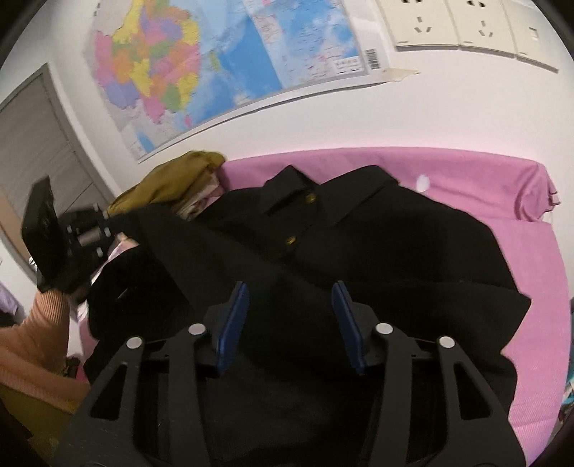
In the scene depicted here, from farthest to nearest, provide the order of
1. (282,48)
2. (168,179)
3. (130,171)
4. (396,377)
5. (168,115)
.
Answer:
(130,171)
(168,115)
(168,179)
(282,48)
(396,377)

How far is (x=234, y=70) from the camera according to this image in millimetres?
293

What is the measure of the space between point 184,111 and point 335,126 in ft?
1.16

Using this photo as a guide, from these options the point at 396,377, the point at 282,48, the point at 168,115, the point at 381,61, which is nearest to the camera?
the point at 396,377

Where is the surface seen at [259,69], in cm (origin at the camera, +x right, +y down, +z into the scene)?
(-4.6, -26.0, 27.8)

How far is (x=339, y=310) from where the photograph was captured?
10.0cm

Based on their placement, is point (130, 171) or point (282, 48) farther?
point (130, 171)

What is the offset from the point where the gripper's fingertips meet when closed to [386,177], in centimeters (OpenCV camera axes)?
(12.0, -10.7, 11.9)

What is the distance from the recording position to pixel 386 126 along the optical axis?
0.26 metres

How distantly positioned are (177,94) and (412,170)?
499mm

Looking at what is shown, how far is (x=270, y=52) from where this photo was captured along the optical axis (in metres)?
0.25

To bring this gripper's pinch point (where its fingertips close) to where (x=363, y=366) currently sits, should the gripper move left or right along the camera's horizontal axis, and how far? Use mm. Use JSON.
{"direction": "right", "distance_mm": 24}

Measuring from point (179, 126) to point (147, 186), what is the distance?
0.650 feet

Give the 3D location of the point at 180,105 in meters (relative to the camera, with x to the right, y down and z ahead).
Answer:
(-0.249, -0.299, 0.407)

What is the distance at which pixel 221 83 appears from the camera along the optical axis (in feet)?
1.06

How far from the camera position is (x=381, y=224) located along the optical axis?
21.5cm

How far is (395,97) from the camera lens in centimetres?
22.4

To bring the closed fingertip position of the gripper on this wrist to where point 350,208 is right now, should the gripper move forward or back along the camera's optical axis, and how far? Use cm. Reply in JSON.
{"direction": "forward", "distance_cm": 11.2}

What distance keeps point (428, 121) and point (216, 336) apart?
320 mm

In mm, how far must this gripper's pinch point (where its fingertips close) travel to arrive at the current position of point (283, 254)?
113

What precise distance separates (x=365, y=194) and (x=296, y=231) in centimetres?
9.1

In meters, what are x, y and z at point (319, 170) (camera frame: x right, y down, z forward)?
(0.053, -0.110, 0.369)

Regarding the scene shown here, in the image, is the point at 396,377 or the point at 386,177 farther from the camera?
the point at 386,177

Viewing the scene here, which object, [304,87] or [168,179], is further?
[168,179]

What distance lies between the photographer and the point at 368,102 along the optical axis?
0.820ft

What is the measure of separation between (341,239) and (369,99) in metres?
0.20

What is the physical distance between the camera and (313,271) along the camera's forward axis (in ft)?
0.71
